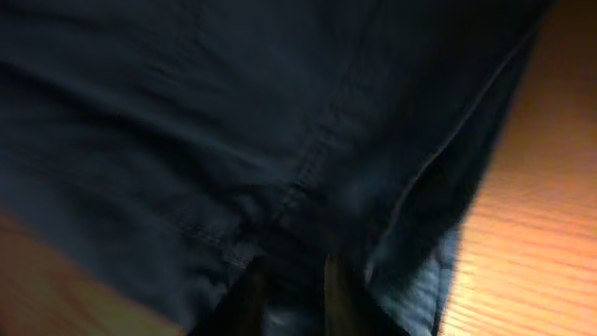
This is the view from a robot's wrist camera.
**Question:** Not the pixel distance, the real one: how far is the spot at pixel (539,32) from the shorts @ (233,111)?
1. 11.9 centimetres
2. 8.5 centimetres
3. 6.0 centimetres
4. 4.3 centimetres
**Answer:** 1.

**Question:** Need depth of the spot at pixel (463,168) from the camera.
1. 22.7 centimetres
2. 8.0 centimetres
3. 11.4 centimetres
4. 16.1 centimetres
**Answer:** 3.

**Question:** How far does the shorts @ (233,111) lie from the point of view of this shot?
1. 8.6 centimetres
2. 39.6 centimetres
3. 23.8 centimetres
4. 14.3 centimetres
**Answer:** 4.

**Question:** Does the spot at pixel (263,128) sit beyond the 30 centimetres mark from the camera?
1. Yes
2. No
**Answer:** 2.

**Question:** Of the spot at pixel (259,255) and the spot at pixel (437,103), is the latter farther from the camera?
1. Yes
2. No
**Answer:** 2.

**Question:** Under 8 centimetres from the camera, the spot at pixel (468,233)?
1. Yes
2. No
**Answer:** 2.

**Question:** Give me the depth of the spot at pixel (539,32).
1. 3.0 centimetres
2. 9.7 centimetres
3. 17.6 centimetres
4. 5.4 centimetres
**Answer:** 2.

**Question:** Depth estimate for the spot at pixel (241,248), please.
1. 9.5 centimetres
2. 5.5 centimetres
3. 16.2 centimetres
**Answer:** 3.

